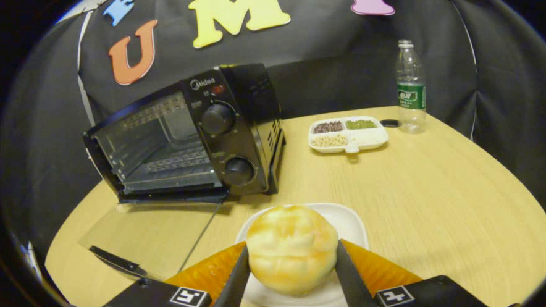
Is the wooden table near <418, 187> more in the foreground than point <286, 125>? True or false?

true

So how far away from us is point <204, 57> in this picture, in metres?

0.581 m

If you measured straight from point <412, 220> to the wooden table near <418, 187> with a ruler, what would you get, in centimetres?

6.4 cm

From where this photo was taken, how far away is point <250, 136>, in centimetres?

22.5 cm

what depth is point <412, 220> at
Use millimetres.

167 mm

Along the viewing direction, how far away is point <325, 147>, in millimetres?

343 mm

